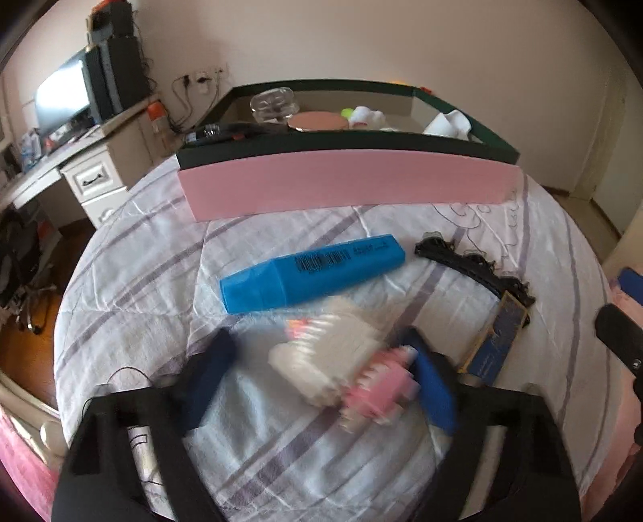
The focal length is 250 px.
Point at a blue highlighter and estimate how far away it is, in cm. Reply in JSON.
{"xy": [314, 271], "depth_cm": 12.0}
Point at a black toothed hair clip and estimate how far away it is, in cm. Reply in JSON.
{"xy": [474, 269], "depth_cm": 12.7}
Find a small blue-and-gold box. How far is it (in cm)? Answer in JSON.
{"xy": [498, 341], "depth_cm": 9.2}
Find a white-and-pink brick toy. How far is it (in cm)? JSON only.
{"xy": [322, 361], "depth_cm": 8.3}
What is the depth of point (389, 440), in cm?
7.9
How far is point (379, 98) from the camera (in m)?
0.302
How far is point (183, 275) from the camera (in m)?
0.133
